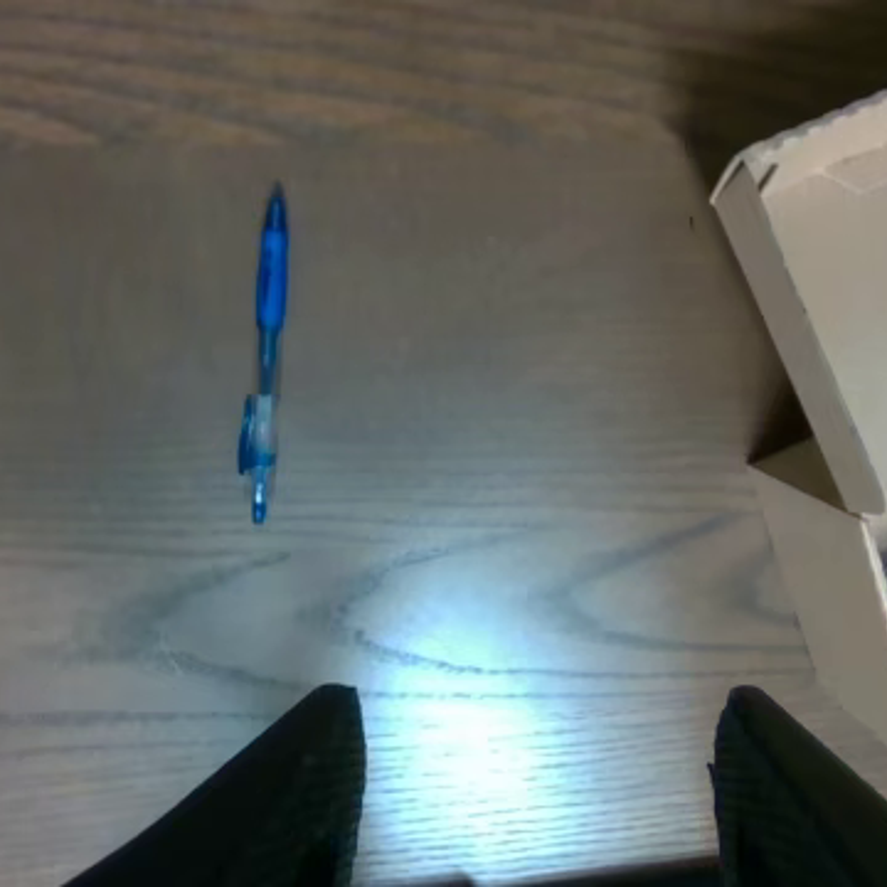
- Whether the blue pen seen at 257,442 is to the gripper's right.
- No.
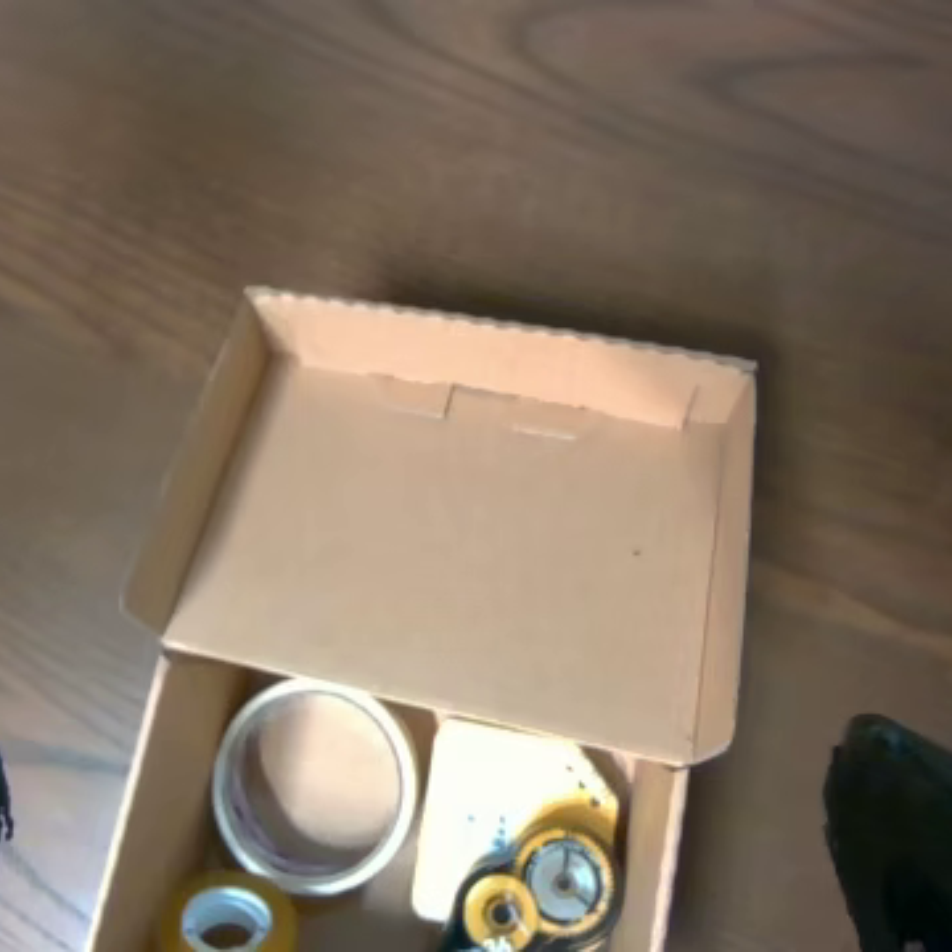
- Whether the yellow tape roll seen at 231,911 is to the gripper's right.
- No.
